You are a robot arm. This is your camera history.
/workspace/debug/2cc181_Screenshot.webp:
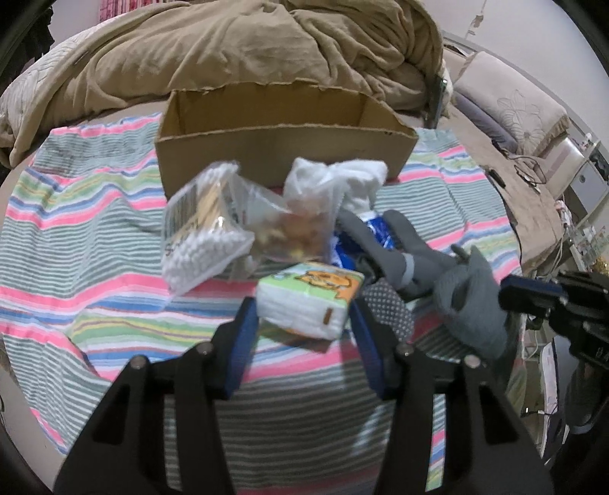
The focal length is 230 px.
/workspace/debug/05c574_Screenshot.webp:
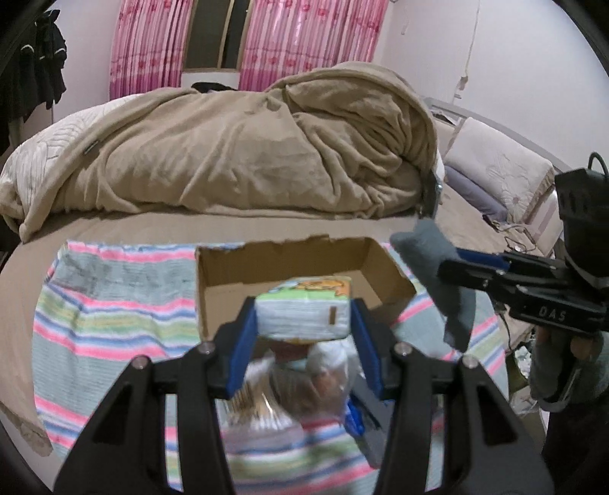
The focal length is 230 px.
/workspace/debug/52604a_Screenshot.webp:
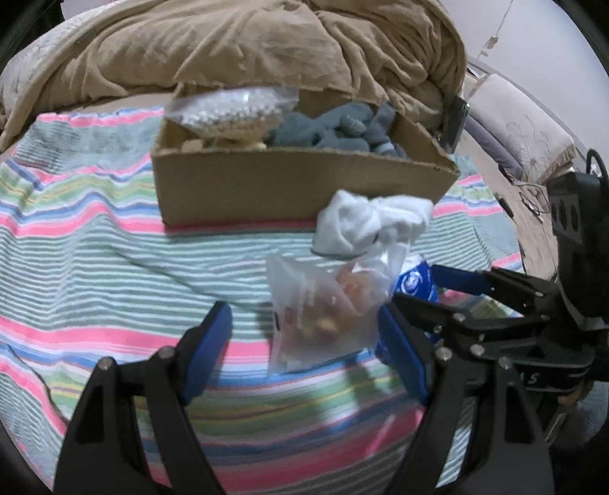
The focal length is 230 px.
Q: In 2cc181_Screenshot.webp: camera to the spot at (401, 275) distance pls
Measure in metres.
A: Roughly 0.143 metres.
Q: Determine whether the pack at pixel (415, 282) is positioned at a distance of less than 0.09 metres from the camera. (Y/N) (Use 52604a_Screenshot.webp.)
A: N.
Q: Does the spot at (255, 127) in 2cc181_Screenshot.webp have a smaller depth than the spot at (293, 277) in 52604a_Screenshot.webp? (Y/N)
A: N.
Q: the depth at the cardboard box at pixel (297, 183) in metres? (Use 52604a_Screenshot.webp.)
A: Roughly 0.140 metres.
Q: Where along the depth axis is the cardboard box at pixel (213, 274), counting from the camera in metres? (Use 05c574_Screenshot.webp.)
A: Roughly 0.284 metres.
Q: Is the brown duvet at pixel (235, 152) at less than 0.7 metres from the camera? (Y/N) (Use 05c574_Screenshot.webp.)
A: Y.
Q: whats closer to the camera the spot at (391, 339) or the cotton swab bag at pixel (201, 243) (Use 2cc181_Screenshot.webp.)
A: The spot at (391, 339).
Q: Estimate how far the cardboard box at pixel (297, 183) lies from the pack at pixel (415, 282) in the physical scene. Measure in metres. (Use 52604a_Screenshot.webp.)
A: Roughly 0.108 metres.
